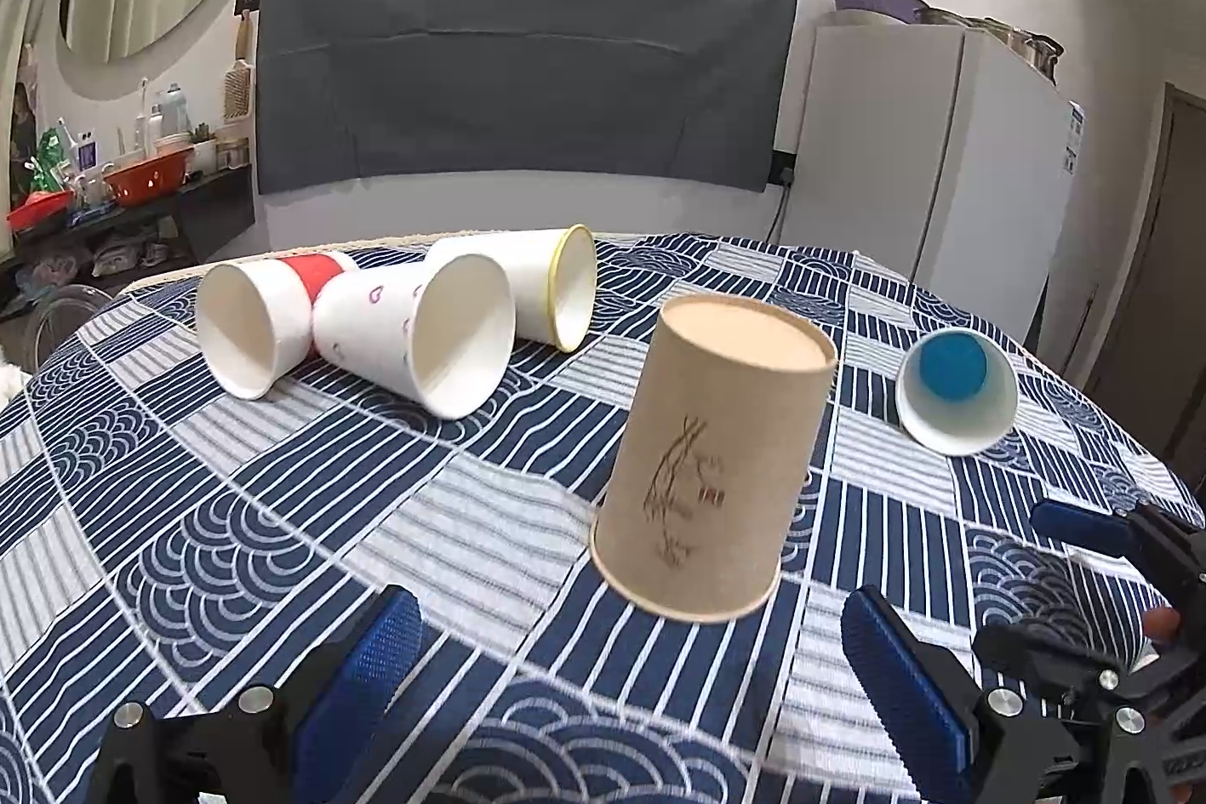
> closer to camera: the yellow-rimmed cup at (551, 267) or the brown cup at (707, 478)?
(A) the yellow-rimmed cup
(B) the brown cup
B
> Not the length, the width: how wide is the brown cup at (707, 478)?
(A) 3.5 centimeters
(B) 5.3 centimeters
B
> How far into the scene is the fridge, counting from the camera?
(A) 100.9 centimeters
(B) 71.5 centimeters
B
> Work out how long the brown cup at (707, 478) is.
(A) 14.1 centimeters
(B) 10.1 centimeters
B
> what is distance between the fridge at (939, 152) and the brown cup at (707, 478)
(A) 95.6 centimeters
(B) 48.9 centimeters
(C) 25.0 centimeters
(D) 12.8 centimeters
A
